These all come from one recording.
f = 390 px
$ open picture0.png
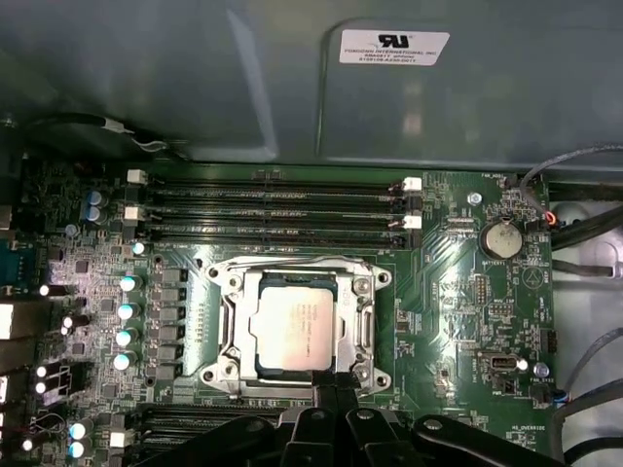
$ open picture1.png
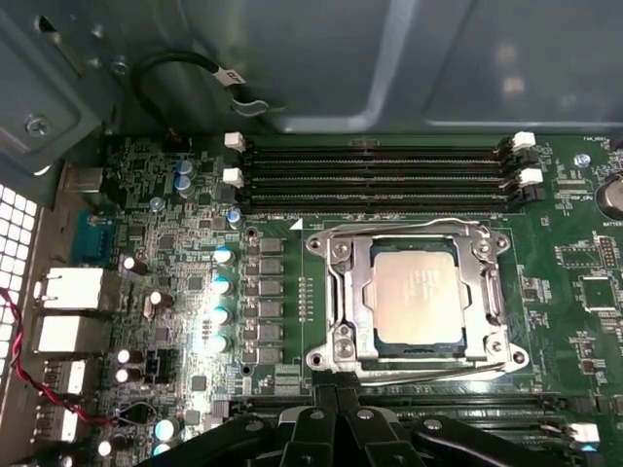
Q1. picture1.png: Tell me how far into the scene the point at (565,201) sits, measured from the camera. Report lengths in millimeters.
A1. 201 mm or so.

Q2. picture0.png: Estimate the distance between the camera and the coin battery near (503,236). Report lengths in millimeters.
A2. About 211 mm from the camera.

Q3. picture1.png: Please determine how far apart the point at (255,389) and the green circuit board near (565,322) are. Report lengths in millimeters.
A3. Roughly 150 mm in a straight line.

